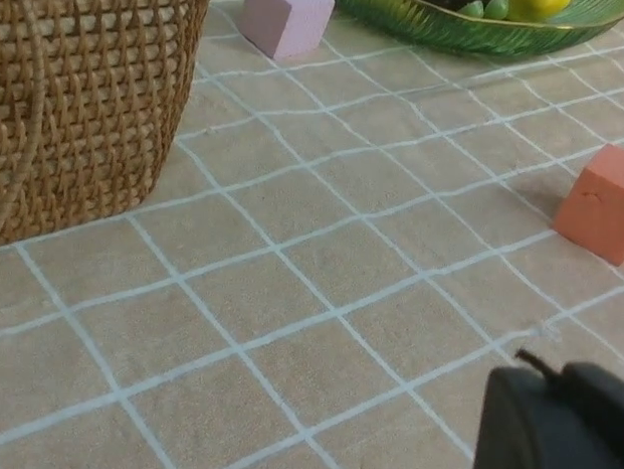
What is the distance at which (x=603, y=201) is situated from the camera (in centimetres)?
43.3

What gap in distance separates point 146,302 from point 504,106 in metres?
0.30

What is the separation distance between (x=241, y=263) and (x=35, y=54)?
131 millimetres

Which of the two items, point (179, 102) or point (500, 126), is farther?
point (500, 126)

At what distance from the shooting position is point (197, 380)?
1.030 ft

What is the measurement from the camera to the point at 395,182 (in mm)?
453

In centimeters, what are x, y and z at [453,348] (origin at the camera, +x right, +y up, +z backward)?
(5.5, -4.5, -36.8)

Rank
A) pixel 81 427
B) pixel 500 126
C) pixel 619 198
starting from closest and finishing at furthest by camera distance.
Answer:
1. pixel 81 427
2. pixel 619 198
3. pixel 500 126

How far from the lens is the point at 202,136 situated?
1.425 ft

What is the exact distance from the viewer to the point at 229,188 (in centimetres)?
40.8

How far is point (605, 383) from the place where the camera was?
0.11 metres

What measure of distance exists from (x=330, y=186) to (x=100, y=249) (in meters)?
0.13

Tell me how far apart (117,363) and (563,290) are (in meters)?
0.21

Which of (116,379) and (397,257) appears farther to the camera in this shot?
(397,257)

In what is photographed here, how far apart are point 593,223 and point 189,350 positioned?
0.21m

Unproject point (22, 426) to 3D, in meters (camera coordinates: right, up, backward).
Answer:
(-0.090, -0.060, -0.278)

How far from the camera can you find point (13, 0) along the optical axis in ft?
0.87

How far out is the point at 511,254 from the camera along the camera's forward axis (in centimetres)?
43.2

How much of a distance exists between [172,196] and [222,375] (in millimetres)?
102

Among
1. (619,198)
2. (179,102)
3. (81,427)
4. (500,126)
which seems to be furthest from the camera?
(500,126)

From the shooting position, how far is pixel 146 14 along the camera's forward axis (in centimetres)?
30.4

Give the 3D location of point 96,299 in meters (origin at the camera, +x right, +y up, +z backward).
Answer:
(-0.079, -0.024, -0.329)

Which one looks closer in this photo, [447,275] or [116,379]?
[116,379]
